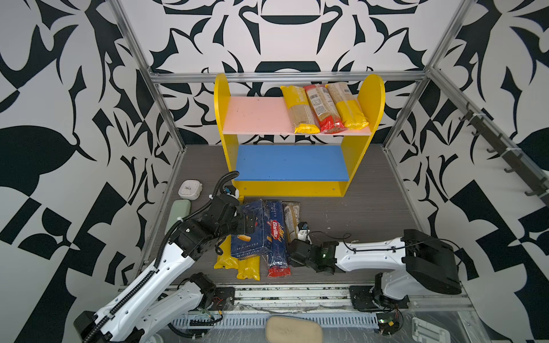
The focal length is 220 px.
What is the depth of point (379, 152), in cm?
122.5
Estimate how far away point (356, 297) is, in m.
0.747
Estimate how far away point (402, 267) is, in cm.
45.9
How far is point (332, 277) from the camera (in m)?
0.800
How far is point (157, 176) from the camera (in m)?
1.026
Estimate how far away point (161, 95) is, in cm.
102.1
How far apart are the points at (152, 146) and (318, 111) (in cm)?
77.7
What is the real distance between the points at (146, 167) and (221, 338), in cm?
72.4
